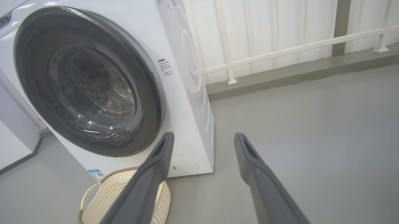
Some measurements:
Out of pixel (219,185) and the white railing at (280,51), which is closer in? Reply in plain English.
That's pixel (219,185).

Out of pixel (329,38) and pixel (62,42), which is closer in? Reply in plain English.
That's pixel (62,42).

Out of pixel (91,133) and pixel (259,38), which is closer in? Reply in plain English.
That's pixel (91,133).

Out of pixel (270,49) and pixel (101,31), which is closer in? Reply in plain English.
That's pixel (101,31).

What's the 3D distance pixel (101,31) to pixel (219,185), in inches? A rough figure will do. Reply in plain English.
Roughly 23 inches.

